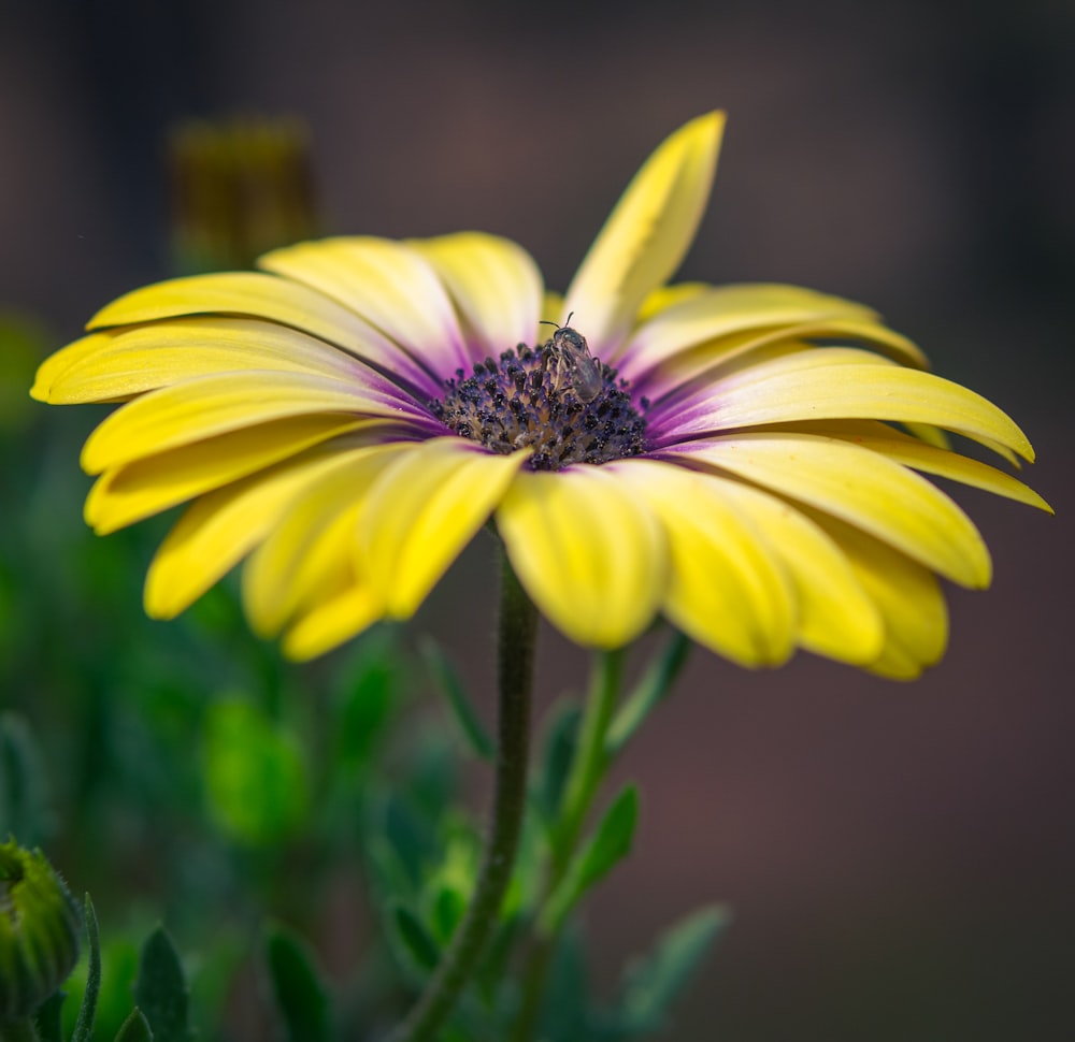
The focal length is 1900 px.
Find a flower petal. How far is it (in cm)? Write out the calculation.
Location: (839, 400)
Edges: (655, 419), (1013, 422)
Size in pixels = sqrt((1013 - 655)**2 + (422 - 419)**2) = 358 px
Physical size ~ 2.2 cm
Distance from the camera = focal length * physical size / size in pixels = 1900 * 2.2 / 358 = 11.7 cm
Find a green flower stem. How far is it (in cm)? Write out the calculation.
Location: (573, 821)
Edges: (518, 1040), (618, 650)
Size in pixels = sqrt((618 - 518)**2 + (1040 - 650)**2) = 403 px
Physical size ~ 2.7 cm
Distance from the camera = focal length * physical size / size in pixels = 1900 * 2.7 / 403 = 12.7 cm
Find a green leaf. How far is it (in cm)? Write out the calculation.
Location: (595, 858)
Edges: (543, 930), (638, 790)
Size in pixels = sqrt((638 - 543)**2 + (930 - 790)**2) = 169 px
Physical size ~ 1.1 cm
Distance from the camera = focal length * physical size / size in pixels = 1900 * 1.1 / 169 = 12.4 cm
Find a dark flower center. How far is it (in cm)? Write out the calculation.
Location: (543, 410)
Edges: (431, 402), (644, 430)
Size in pixels = sqrt((644 - 431)**2 + (430 - 402)**2) = 215 px
Physical size ~ 1.5 cm
Distance from the camera = focal length * physical size / size in pixels = 1900 * 1.5 / 215 = 13.3 cm
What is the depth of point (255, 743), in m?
0.15
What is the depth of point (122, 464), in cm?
10.3
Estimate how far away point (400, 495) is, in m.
0.10
